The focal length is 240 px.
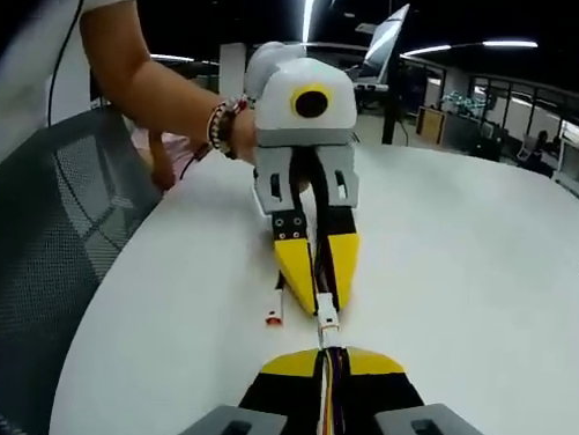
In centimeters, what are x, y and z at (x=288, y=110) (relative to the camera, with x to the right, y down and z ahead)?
(-0.3, -7.4, 15.9)

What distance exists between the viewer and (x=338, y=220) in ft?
0.532

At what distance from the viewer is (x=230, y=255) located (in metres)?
0.215

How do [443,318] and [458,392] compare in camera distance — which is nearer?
[458,392]

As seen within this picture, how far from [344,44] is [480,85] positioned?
344.3cm

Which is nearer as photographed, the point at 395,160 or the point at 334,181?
the point at 334,181

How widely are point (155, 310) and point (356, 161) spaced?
408 millimetres

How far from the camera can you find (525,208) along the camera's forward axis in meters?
0.292

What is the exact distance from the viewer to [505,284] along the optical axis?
154mm

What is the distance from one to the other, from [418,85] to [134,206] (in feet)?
20.532

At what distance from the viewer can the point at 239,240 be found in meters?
0.234

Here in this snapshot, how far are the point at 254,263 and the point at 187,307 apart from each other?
68 millimetres

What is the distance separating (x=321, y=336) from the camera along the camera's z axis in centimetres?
12.9

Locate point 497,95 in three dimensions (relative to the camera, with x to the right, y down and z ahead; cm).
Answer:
(443.4, -298.4, 345.9)

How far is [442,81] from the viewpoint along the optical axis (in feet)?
14.571

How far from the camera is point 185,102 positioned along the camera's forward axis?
26.0cm

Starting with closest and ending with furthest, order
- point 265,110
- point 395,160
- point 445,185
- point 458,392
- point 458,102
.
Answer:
point 458,392, point 265,110, point 445,185, point 395,160, point 458,102

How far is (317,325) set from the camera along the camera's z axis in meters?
0.144

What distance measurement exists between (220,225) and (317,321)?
0.158 metres

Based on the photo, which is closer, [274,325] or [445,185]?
[274,325]

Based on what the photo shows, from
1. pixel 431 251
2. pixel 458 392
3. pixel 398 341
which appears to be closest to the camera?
pixel 458 392

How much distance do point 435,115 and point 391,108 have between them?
4447 millimetres

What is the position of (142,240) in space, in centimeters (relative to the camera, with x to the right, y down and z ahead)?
(-17.0, 2.1, 24.3)
